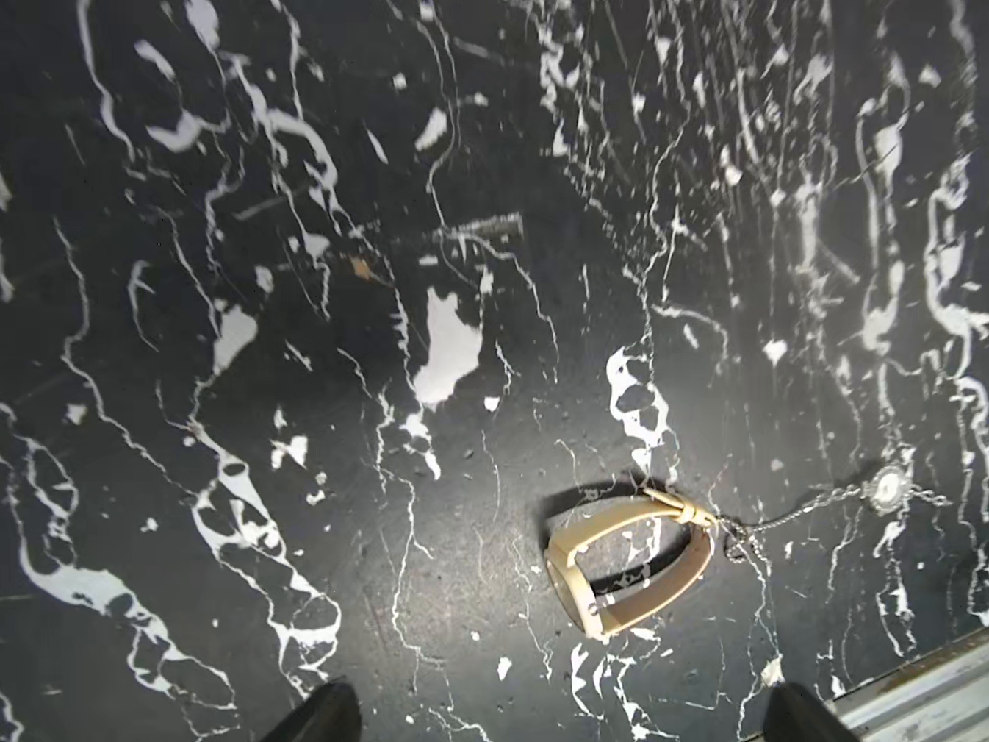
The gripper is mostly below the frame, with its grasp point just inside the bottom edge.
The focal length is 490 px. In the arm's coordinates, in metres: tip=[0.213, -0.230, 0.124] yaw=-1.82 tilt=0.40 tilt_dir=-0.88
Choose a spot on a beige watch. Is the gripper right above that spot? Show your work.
Beige watch: at (656, 507)
Where the gripper would land: (498, 516)
Gap right in the image ≈ 0.069 m
Gap up in the image ≈ 0.000 m
Image right, in the arm's axes = (cos(yaw), sin(yaw)) = (cos(-1.82), sin(-1.82)) = (-0.247, -0.969)
Image up, in the arm's axes = (-sin(yaw), cos(yaw)) = (0.969, -0.247)
Move = gap right * image right + gap up * image up = 0.069 * (-0.247, -0.969) + 0.000 * (0.969, -0.247) = (-0.017, -0.067) m
New position = tip + move = (0.213, -0.230) + (-0.017, -0.067) = (0.196, -0.297) m
Length of the move = sqrt((-0.017)^2 + (-0.067)^2) = 0.069 m
Lined up (within 0.02 m)? 0.069 >= 0.02, so no
